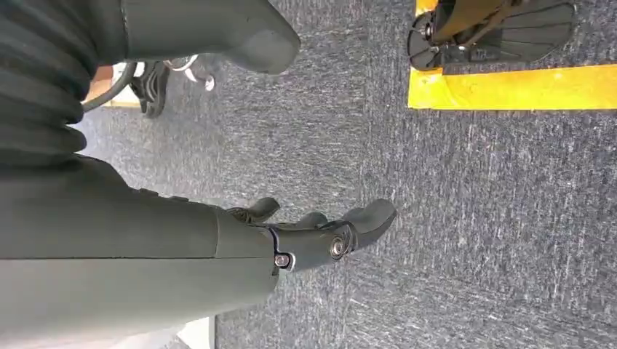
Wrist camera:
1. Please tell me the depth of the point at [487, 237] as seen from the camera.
The depth is 54.8 centimetres.
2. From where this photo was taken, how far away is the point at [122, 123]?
It's about 144.3 centimetres away.
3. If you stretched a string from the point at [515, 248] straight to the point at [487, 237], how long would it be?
Around 4.3 centimetres, point to point.
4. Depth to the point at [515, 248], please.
52.2 centimetres, roughly.
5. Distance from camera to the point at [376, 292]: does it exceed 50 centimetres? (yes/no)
yes
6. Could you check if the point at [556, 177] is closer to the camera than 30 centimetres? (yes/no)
no
